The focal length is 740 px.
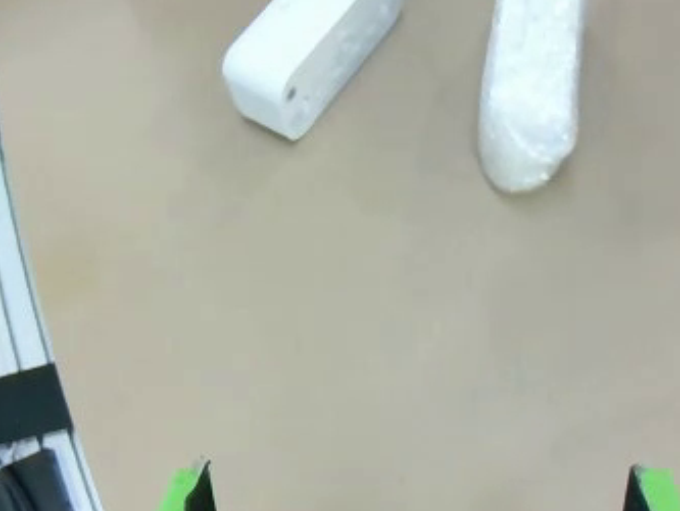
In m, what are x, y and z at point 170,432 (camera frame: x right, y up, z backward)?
(-0.104, -0.107, -0.434)

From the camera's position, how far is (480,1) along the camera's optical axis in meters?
0.525

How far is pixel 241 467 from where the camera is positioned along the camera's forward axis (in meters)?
0.422

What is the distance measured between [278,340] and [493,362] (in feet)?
0.427

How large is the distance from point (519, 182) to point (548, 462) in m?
0.168

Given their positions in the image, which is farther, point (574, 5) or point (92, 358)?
point (92, 358)

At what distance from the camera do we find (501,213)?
0.461 metres

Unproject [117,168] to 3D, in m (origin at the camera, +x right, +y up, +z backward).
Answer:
(-0.158, 0.062, -0.507)

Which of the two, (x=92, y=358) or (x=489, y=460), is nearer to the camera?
(x=489, y=460)

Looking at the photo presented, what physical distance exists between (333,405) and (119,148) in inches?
9.53

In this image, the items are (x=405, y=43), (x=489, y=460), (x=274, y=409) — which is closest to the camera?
(x=489, y=460)

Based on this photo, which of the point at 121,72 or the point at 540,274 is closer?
the point at 540,274

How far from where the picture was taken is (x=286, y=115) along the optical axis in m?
0.461

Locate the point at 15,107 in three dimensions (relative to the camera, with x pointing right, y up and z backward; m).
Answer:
(-0.259, 0.118, -0.542)

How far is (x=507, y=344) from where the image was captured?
0.430 m

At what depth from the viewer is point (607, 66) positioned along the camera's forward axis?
0.492 metres

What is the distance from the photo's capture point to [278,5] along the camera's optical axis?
0.454m

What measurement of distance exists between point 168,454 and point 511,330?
22.1 cm

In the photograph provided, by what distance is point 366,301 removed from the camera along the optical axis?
451 mm

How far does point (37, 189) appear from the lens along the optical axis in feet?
1.675

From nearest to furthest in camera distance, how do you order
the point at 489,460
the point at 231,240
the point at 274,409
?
1. the point at 489,460
2. the point at 274,409
3. the point at 231,240

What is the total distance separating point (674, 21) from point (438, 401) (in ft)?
1.108

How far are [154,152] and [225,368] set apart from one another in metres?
0.167
